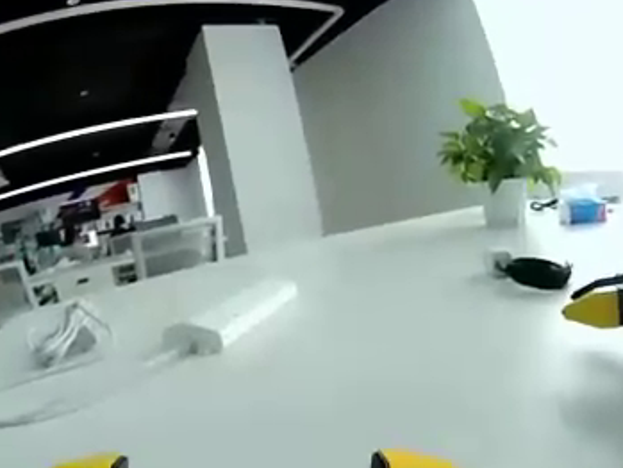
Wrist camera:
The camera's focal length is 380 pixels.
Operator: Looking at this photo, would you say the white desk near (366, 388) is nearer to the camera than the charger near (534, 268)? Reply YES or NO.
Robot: YES
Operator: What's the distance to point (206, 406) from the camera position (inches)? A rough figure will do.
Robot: About 10 inches
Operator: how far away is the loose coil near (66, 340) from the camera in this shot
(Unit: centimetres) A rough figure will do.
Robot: About 39 centimetres
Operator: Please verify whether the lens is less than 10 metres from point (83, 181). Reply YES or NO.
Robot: YES
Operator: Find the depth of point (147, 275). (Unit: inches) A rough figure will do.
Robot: About 63 inches
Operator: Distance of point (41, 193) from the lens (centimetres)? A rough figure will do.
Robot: About 412 centimetres
